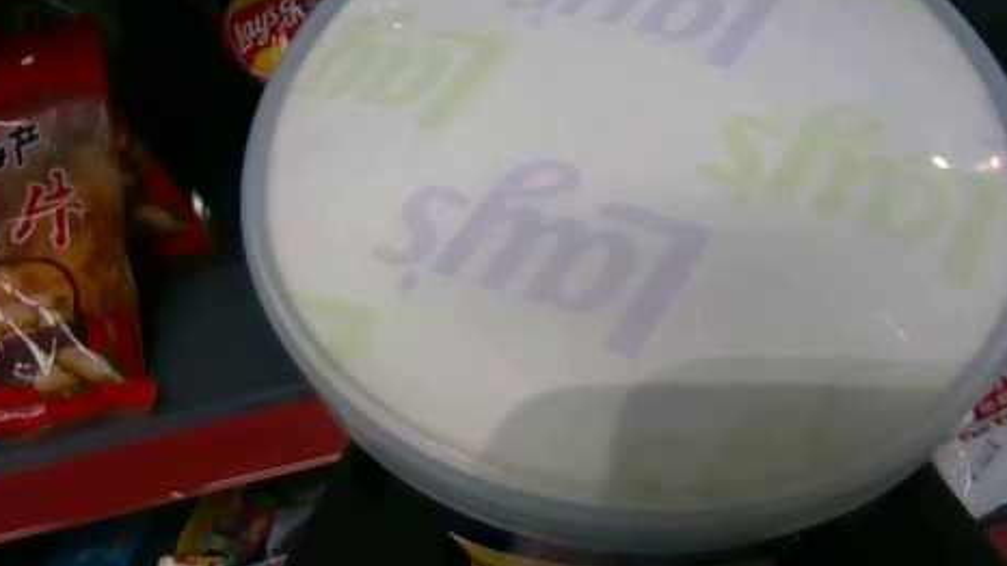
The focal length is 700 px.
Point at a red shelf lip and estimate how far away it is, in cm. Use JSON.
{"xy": [238, 450], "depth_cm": 39.4}
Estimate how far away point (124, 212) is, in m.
0.51
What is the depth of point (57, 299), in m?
0.41
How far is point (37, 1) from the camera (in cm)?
48.9
